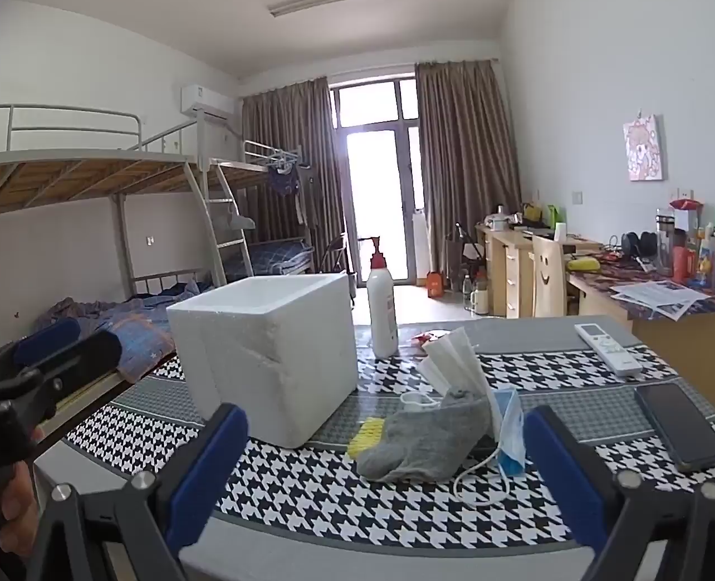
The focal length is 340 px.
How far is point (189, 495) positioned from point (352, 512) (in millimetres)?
235

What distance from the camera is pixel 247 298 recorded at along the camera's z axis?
496mm

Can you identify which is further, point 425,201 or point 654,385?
point 425,201

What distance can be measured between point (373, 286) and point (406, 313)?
2681mm

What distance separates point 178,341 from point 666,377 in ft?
2.23

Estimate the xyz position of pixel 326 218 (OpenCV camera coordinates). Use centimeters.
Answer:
(-38.2, -87.6, 411.0)

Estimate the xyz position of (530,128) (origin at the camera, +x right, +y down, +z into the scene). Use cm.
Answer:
(165.8, -163.1, 278.1)

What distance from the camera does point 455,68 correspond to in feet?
11.06

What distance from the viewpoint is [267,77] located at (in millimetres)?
3908

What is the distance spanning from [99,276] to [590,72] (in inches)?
144.76

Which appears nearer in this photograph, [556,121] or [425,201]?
[556,121]

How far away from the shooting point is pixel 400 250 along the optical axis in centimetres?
422.9

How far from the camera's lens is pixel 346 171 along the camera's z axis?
4.10 meters

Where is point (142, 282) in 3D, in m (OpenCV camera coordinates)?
(-1.862, -0.097, 2.537)

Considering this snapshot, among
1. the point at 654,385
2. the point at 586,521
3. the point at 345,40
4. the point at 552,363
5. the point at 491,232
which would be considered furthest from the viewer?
the point at 345,40

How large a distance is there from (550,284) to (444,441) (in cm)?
111.9

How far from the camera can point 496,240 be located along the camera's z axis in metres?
2.61

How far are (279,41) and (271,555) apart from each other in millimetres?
4384

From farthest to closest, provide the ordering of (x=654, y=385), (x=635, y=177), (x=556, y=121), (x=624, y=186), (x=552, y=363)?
(x=556, y=121)
(x=624, y=186)
(x=635, y=177)
(x=552, y=363)
(x=654, y=385)

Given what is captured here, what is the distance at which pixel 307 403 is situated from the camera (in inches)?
14.19

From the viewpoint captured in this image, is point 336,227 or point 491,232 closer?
point 491,232

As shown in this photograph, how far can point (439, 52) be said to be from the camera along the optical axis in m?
3.40

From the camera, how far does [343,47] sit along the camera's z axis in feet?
11.42
